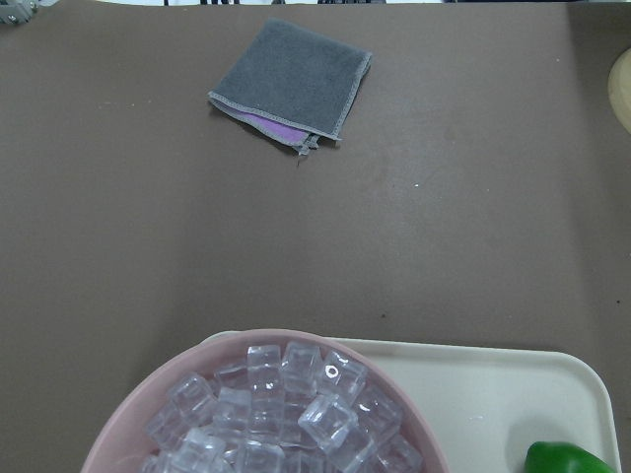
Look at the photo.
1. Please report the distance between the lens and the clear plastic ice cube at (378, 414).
25.6 cm
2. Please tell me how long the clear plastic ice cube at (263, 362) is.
3.0 cm
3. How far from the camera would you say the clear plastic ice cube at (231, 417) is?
26.8 cm
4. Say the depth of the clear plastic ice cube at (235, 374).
27.9 cm
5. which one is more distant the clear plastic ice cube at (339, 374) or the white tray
the white tray
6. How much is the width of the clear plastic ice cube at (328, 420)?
2.6 cm
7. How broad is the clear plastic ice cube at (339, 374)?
2.5 cm
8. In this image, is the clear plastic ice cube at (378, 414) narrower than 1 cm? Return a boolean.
false
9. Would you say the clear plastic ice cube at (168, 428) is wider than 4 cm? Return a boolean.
false
